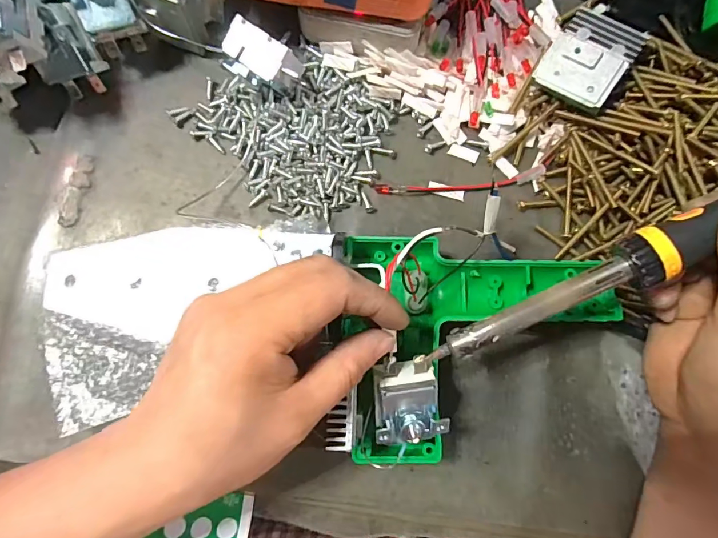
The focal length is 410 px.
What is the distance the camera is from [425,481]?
23.0 cm

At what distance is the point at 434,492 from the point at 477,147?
0.689 ft

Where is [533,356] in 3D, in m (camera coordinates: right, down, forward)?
(0.105, 0.052, 0.238)

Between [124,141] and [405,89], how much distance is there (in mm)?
175

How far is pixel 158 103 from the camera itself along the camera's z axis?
267 mm

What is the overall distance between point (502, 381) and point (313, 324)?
138 mm

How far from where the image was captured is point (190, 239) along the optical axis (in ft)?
0.754

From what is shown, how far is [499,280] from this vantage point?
228 mm

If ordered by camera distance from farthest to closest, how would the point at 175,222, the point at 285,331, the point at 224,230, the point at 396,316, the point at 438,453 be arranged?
the point at 175,222
the point at 224,230
the point at 438,453
the point at 396,316
the point at 285,331

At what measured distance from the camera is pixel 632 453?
0.229 meters

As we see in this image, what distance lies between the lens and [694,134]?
221 millimetres

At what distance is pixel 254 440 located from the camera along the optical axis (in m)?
0.155

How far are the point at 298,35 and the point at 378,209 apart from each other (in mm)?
127

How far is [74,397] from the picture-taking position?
0.729ft

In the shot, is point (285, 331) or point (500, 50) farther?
point (500, 50)

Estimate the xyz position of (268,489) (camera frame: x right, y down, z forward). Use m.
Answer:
(-0.049, 0.122, 0.232)

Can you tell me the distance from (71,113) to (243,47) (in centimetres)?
11.6

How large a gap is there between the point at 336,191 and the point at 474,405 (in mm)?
152

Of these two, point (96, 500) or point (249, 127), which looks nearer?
point (96, 500)

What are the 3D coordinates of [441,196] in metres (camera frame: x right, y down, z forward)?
(0.053, -0.046, 0.256)

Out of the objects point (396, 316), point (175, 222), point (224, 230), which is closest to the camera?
point (396, 316)

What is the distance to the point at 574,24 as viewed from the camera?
9.59 inches

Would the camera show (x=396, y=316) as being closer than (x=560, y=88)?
Yes
